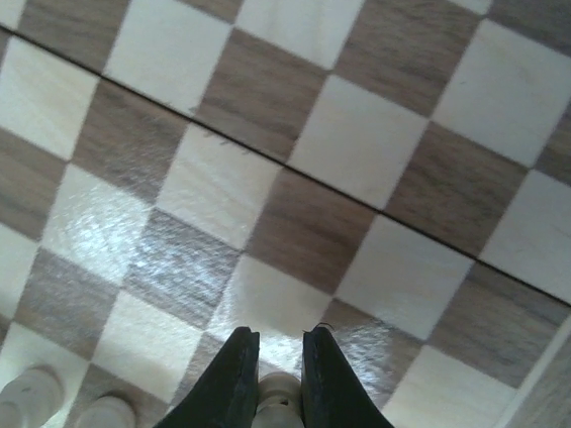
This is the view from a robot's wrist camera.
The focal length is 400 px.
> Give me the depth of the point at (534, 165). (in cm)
The depth is 10.9 centimeters.
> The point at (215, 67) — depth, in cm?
I'd say 11.3 centimeters.
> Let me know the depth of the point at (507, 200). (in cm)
Looks like 11.1 centimeters.
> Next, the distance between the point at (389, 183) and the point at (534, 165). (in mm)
About 39 millimeters.
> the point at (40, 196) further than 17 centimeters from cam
No.
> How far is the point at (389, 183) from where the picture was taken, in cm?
That's 11.3 centimeters.
